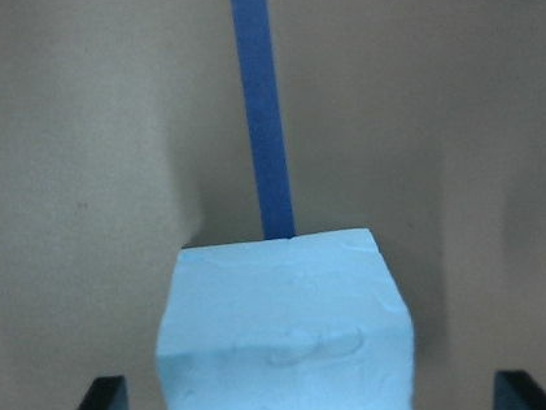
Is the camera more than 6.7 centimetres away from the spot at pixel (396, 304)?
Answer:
Yes.
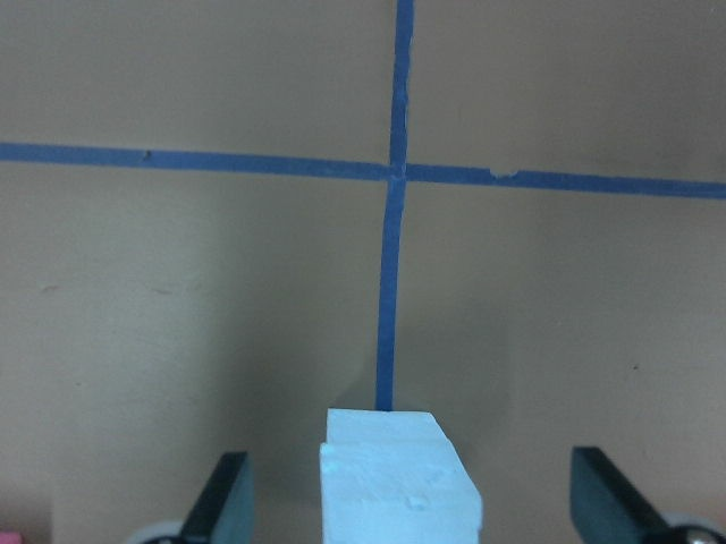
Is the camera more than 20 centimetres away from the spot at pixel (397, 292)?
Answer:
Yes.
